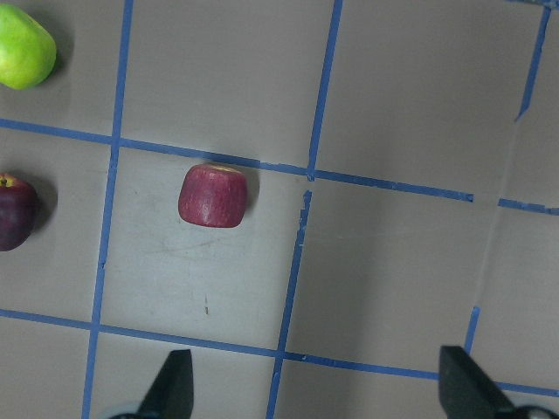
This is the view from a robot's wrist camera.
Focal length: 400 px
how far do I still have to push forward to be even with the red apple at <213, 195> Approx. 27.7 centimetres
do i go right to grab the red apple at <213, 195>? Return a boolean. False
